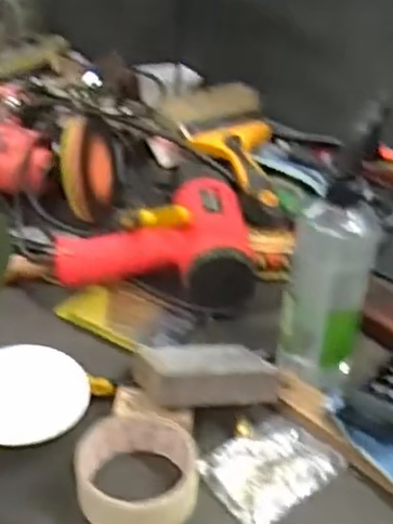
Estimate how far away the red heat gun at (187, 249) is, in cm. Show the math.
Opposite edges: (54, 241), (256, 277)
Physical size: about 20.5 cm
Size in pixels = sqrt((256 - 54)^2 + (277 - 241)^2) = 205 px
Focal length: about 740 px
Depth = focal length * physical size / size in pixels = 740 * 20.5 / 205 = 74.0 cm
